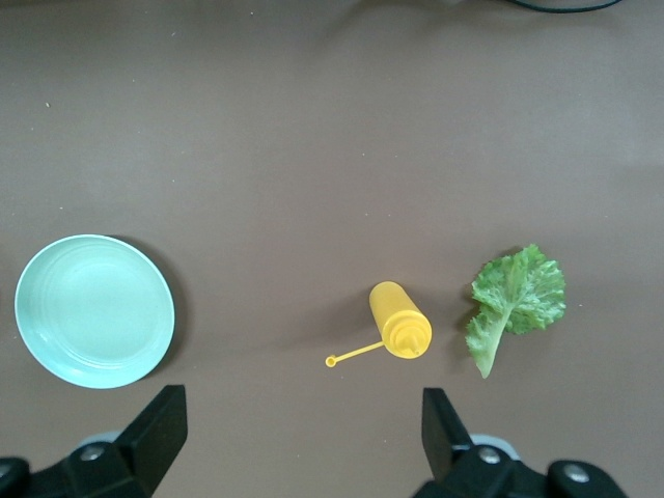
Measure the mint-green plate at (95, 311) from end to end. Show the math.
Physical size ≈ 19.8 cm
Endpoints: (16, 311), (173, 311)
Size in pixels = 173 - 16 = 157 px
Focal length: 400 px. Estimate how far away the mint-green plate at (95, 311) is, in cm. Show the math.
Distance from the camera = focal length × physical size / size in pixels = 400 × 19.8 / 157 = 50.4 cm
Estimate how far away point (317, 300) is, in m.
0.524
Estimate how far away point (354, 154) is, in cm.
50.1
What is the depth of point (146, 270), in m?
0.509
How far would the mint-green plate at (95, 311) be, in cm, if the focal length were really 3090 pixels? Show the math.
Distance from the camera = focal length × physical size / size in pixels = 3090 × 19.8 / 157 = 389.7 cm
